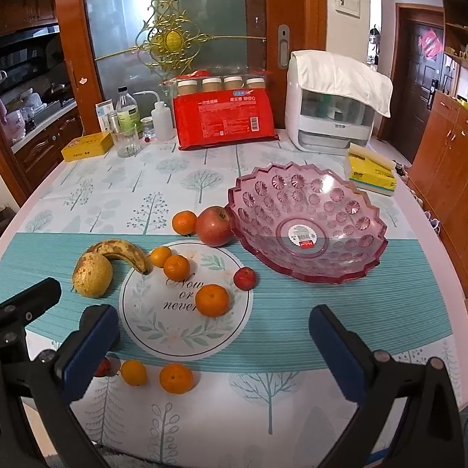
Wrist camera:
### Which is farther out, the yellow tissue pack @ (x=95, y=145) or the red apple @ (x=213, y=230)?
yellow tissue pack

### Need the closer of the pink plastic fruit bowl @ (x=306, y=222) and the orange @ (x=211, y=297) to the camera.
orange

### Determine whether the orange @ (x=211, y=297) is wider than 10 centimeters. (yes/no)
no

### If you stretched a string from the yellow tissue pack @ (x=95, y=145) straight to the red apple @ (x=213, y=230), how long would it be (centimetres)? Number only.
56.7

